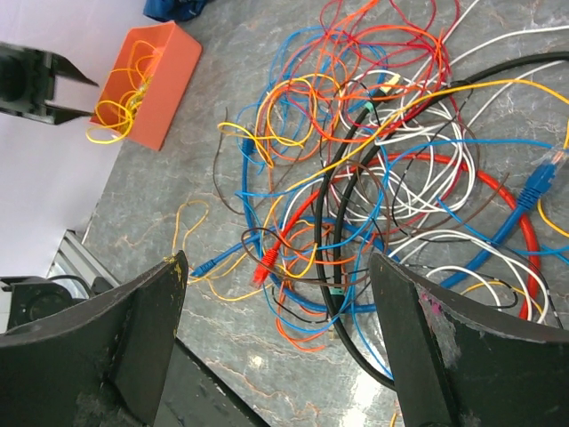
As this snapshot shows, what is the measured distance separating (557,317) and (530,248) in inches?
1.84

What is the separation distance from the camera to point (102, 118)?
655 millimetres

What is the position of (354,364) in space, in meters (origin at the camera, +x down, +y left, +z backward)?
(0.125, -0.060, -0.289)

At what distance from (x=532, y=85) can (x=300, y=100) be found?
0.228 metres

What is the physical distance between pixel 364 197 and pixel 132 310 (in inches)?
9.86

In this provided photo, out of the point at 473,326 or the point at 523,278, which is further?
the point at 523,278

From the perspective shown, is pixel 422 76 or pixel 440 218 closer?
pixel 440 218

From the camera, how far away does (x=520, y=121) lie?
0.262 meters

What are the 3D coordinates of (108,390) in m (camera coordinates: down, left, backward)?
(0.042, 0.041, -0.081)

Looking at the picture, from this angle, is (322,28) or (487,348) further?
(322,28)

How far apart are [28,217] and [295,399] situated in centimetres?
64.3

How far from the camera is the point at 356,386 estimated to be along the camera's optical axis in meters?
0.283

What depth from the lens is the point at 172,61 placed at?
54.5cm

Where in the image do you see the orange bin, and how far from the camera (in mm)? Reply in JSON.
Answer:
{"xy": [150, 85], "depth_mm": 532}

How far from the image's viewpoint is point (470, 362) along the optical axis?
7.1cm

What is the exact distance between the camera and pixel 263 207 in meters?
0.398

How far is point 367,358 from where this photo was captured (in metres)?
0.283

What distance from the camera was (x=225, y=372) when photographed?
0.370m
